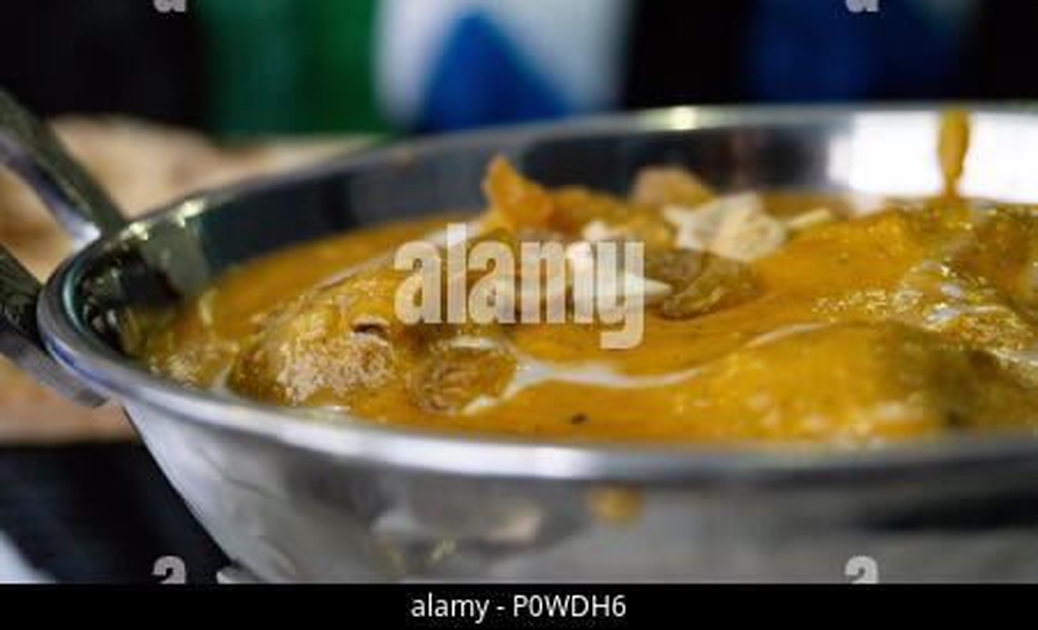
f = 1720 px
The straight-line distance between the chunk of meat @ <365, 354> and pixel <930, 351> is eighty-three millimetres.
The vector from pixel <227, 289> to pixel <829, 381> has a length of one hundred forty-seven millimetres.
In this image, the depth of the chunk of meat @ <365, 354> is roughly two hundred fifty-five millimetres.
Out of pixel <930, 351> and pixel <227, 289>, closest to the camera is pixel <930, 351>.
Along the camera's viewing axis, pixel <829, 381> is two hundred seventeen millimetres out.
